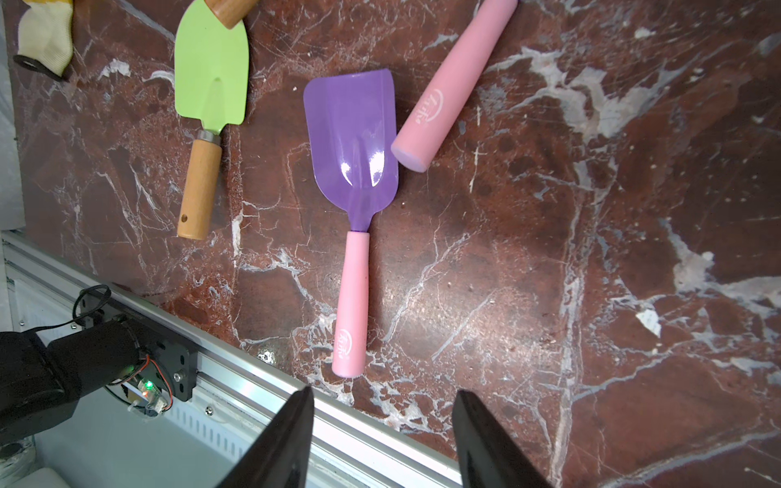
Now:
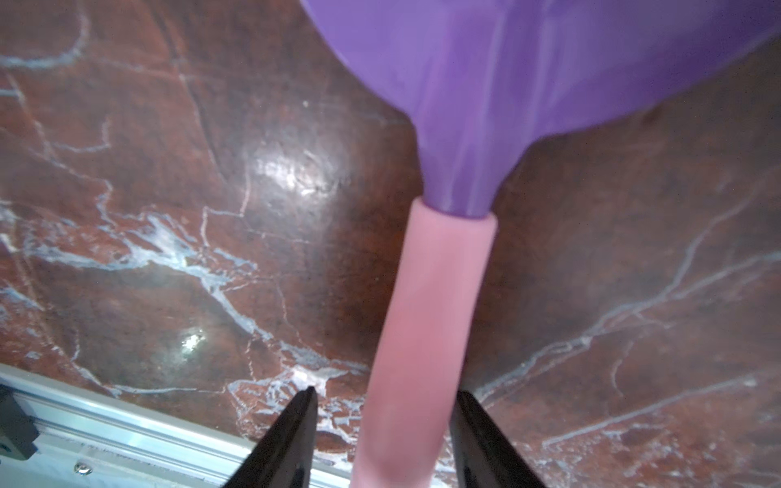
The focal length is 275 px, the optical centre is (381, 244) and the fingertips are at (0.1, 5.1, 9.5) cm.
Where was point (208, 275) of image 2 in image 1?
[294, 269]
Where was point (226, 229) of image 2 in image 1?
[302, 250]
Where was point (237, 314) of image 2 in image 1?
[301, 287]
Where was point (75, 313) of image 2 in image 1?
[244, 294]
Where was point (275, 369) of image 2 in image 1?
[312, 318]
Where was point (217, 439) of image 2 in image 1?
[281, 380]
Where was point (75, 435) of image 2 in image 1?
[213, 385]
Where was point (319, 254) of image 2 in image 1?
[329, 256]
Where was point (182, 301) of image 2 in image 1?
[283, 283]
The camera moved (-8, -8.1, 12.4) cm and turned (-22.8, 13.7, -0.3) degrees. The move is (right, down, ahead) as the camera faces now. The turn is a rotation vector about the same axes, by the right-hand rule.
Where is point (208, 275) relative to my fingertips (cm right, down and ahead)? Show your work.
In image 1: (294, 269)
Lens distortion: small
Without the rotation = (294, 269) rotated by (22.8, -13.7, 0.3) degrees = (207, 152)
Shift in y = 152 - 275 = -123 px
Pixels from centre = 152 - 244 = -92 px
Depth = (focal length * move down - pixels from centre * move ahead) / shift = (275 * (-8.1) - (-92) * 12.4) / (-123) = (-2227.5 - (-1140.8)) / (-123) = -1086.7 / (-123) = 8.8 cm
Right of the camera = (x - centre x) * depth / focal length = (208 - 381) * 8.8 / 275 = -5.5 cm
Down from the camera = (y - centre y) * depth / focal length = (275 - 244) * 8.8 / 275 = 1.0 cm
From the fingertips = (right, down, depth) - fingertips = (-5.5, 1.0, 8.8) - (0.1, 5.1, 9.5) = (-5.6, -4.1, -0.7) cm
Would the fingertips close on that exact spot? no
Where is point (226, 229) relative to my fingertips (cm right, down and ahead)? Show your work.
In image 1: (302, 250)
Lens distortion: small
Without the rotation = (302, 250) rotated by (22.8, -13.7, 0.3) degrees = (213, 128)
Shift in y = 128 - 229 = -101 px
Pixels from centre = 128 - 244 = -116 px
Depth = (focal length * move down - pixels from centre * move ahead) / shift = (275 * (-8.1) - (-116) * 12.4) / (-101) = (-2227.5 - (-1438.4)) / (-101) = -789.1 / (-101) = 7.8 cm
Right of the camera = (x - centre x) * depth / focal length = (226 - 381) * 7.8 / 275 = -4.4 cm
Down from the camera = (y - centre y) * depth / focal length = (229 - 244) * 7.8 / 275 = -0.4 cm
From the fingertips = (right, down, depth) - fingertips = (-4.4, -0.4, 7.8) - (0.1, 5.1, 9.5) = (-4.5, -5.5, -1.7) cm
Would the fingertips close on that exact spot? no
